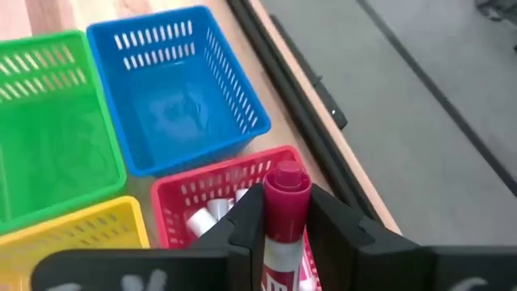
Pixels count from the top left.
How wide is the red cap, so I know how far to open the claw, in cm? 1.5 cm
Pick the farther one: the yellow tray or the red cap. the yellow tray
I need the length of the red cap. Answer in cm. 2.9 cm
